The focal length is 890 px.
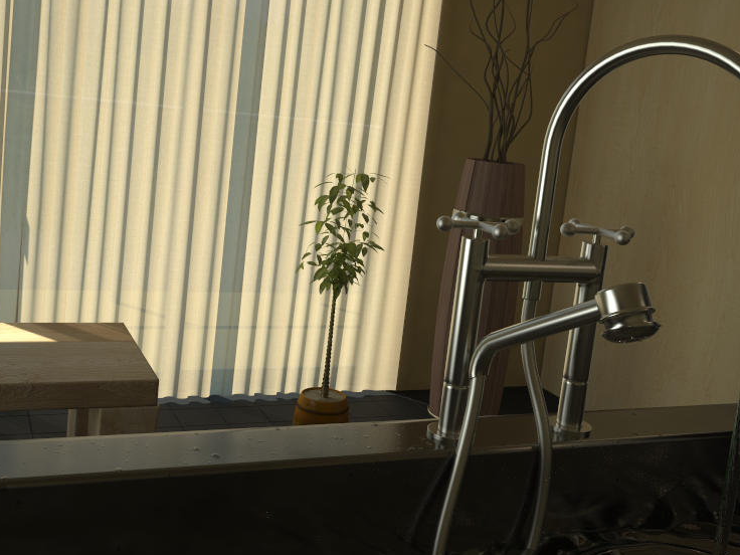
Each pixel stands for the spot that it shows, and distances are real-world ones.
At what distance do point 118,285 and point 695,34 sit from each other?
2.15m

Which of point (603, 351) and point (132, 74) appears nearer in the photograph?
point (132, 74)

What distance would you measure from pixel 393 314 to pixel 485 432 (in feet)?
7.87

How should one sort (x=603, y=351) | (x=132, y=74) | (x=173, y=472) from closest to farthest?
1. (x=173, y=472)
2. (x=132, y=74)
3. (x=603, y=351)

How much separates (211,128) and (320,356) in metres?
0.94

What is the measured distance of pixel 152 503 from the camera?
84cm

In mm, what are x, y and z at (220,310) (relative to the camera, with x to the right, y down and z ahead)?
(-528, 115, 3147)

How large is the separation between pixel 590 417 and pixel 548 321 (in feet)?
0.97

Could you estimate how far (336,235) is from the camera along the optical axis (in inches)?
104

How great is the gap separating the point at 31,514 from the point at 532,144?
9.95ft

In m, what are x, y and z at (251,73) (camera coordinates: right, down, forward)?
(-0.40, -0.70, 3.00)

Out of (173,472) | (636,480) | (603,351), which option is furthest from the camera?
(603,351)

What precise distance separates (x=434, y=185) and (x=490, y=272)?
8.13 ft

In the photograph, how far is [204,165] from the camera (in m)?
2.98

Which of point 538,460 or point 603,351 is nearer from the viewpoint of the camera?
point 538,460

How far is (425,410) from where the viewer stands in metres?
3.37

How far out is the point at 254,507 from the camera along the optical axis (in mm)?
885

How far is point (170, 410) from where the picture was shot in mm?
3058

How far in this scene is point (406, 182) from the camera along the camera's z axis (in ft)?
10.9

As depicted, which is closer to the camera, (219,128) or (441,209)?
(219,128)

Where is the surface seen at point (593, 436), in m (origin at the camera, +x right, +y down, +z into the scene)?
(0.26, 0.19, 1.07)

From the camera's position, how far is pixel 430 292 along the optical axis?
3.53 m

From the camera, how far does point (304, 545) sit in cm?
92
